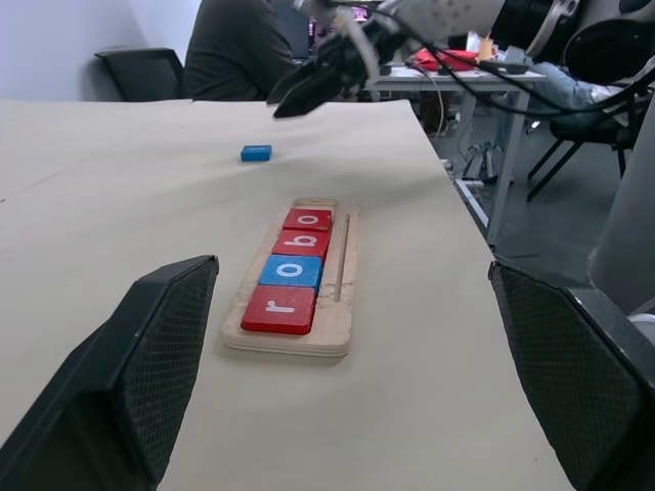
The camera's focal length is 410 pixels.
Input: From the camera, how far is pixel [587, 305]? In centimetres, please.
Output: 6.9 centimetres
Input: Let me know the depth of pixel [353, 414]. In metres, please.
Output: 0.150 metres
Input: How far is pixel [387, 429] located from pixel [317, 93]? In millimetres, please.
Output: 311 millimetres
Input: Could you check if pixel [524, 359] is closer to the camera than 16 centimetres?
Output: yep
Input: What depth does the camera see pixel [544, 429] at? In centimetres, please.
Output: 7.8 centimetres
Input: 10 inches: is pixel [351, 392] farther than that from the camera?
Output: nope
